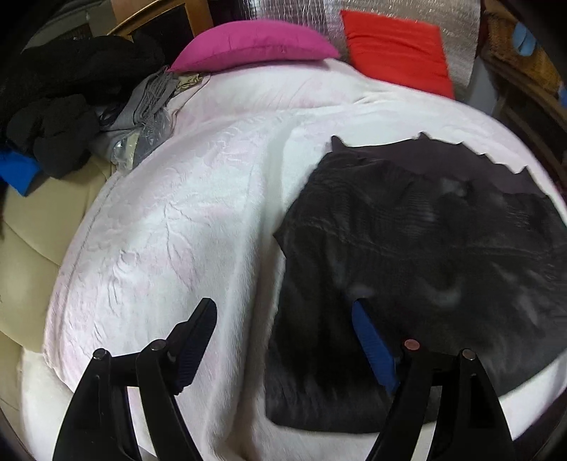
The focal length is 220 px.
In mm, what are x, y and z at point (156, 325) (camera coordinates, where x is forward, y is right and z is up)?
(185, -130, -84)

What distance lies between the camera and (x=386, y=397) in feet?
0.282

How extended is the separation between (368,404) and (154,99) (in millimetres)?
601

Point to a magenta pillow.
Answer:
[255, 42]

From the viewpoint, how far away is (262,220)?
0.213 metres

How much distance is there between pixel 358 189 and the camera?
6.41 inches

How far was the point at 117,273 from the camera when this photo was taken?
229mm

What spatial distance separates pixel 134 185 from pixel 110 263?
162mm

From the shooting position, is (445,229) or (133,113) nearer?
(445,229)

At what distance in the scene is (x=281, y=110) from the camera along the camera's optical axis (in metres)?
0.379

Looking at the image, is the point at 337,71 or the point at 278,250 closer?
the point at 278,250

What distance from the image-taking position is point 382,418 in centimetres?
8.1

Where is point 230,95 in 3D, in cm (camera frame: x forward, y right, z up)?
(40.8, -11.9, 33.8)

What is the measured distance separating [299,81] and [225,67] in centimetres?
18.5

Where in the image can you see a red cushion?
[397, 49]

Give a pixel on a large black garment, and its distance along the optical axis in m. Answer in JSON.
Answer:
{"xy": [425, 248], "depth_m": 0.129}

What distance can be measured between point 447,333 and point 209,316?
0.439 ft

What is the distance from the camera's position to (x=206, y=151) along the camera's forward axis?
12.50 inches

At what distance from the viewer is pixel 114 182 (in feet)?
1.176

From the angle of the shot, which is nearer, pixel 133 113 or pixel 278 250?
pixel 278 250
